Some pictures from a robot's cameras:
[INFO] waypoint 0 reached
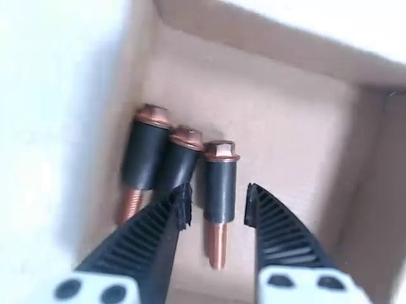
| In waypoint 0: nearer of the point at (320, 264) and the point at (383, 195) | the point at (320, 264) |
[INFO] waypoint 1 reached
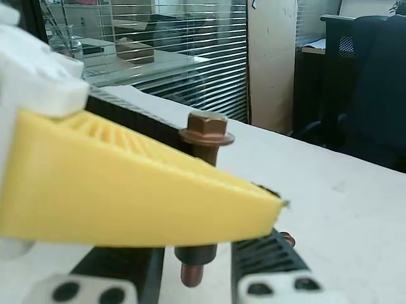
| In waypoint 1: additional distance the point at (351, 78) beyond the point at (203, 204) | 48.6 centimetres |
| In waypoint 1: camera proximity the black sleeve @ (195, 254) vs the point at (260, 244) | the point at (260, 244) |
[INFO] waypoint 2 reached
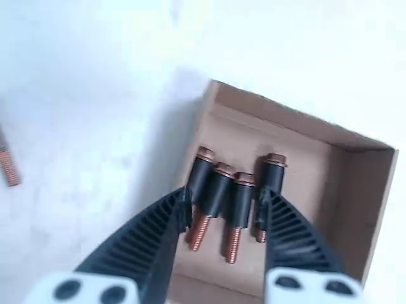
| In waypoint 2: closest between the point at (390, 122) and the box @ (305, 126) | the box @ (305, 126) |
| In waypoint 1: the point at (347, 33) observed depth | 52.6 centimetres |
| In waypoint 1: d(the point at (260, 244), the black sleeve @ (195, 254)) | 3.8 centimetres |
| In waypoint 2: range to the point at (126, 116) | 24.0 centimetres |
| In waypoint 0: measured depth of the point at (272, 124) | 17.7 centimetres |
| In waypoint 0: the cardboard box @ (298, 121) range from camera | 17.9 centimetres |
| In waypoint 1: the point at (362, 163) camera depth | 44.3 centimetres |
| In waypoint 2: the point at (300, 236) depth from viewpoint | 9.6 centimetres |
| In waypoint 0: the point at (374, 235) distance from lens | 16.9 centimetres |
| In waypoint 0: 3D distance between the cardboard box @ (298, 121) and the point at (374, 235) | 8.1 centimetres |
